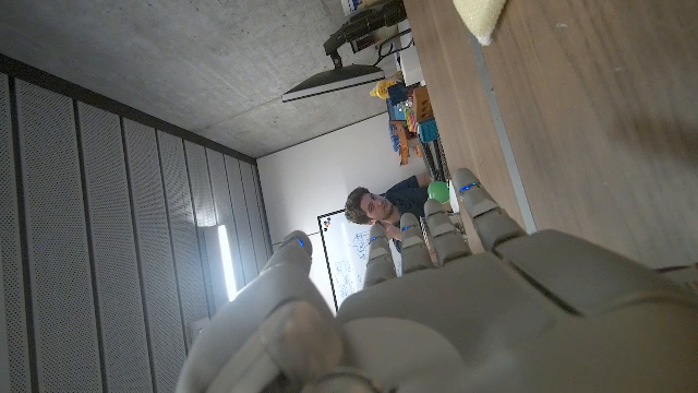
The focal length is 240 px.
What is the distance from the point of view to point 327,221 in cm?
216.4

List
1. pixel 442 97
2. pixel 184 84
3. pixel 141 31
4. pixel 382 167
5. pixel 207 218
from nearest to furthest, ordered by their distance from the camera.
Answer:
pixel 442 97 < pixel 141 31 < pixel 184 84 < pixel 207 218 < pixel 382 167

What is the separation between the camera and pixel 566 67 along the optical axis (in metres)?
0.138

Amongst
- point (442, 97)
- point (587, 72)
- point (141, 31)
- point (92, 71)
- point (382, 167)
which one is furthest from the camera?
point (382, 167)

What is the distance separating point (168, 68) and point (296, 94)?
0.889 metres

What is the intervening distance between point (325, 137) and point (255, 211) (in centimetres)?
99.5

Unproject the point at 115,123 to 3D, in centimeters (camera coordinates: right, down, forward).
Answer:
(-131.8, -43.6, 135.4)

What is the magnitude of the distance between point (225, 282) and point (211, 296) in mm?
135

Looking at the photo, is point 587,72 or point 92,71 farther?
point 92,71

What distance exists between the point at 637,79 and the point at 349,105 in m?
2.160

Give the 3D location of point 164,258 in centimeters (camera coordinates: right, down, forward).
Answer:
(-112.3, 27.5, 145.9)

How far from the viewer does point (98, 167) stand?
1.236 metres

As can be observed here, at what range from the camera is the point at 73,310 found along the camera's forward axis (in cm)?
103.0

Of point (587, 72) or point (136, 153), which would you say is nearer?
point (587, 72)

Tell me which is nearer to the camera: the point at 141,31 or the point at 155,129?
the point at 141,31

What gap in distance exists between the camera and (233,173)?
224.3 centimetres

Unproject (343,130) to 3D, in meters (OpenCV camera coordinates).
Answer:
(-0.074, -0.734, 2.473)

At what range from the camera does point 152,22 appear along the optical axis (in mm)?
1016

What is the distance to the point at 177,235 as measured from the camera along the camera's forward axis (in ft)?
5.155

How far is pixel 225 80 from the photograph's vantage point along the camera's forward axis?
144.3 cm

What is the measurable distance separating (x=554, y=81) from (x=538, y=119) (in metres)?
0.030

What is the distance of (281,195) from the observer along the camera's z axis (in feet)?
8.451

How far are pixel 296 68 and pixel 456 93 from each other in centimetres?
144.1
